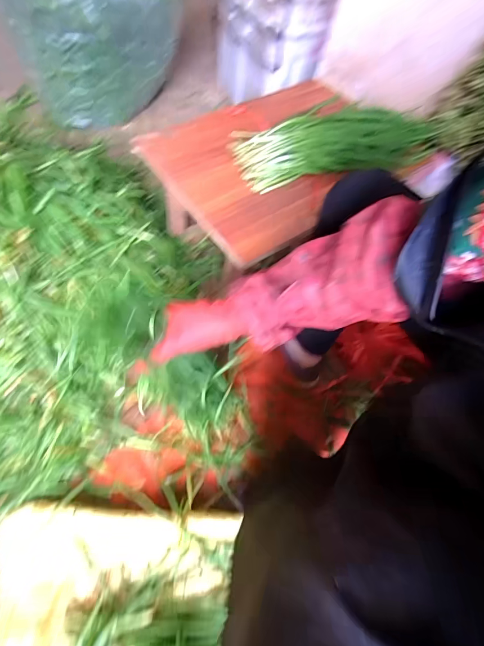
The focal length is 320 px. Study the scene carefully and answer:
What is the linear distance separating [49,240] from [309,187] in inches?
20.44

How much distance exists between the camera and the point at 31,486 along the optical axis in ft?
1.839

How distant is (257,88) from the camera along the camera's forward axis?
1.047 metres

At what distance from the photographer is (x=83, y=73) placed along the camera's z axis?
85.5 cm

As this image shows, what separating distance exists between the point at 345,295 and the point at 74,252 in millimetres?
523

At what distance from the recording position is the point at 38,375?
23.68 inches

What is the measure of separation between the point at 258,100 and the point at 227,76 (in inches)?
15.92

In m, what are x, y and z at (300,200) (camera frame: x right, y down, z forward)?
(0.108, -0.240, 0.615)

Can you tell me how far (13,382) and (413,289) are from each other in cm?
67.8

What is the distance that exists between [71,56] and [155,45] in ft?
0.984

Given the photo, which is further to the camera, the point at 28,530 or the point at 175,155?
the point at 175,155

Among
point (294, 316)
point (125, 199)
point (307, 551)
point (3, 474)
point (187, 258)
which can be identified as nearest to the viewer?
point (307, 551)

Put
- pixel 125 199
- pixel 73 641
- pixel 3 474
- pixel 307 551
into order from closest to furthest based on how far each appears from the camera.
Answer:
pixel 307 551 < pixel 73 641 < pixel 3 474 < pixel 125 199

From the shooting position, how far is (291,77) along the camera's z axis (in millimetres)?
968

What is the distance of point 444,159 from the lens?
0.773 meters

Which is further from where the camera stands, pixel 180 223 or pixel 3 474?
pixel 180 223

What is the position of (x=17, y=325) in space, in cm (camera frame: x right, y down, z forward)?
(-42.8, 0.2, 56.5)

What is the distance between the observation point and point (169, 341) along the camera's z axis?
384 mm

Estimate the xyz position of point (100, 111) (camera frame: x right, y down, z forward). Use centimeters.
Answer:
(-48.6, -72.9, 99.5)

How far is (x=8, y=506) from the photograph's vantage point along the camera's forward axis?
54.5 centimetres

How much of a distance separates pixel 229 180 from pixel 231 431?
19.96 inches

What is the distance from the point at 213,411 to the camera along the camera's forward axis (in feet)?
1.936

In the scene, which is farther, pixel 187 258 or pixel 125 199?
pixel 187 258
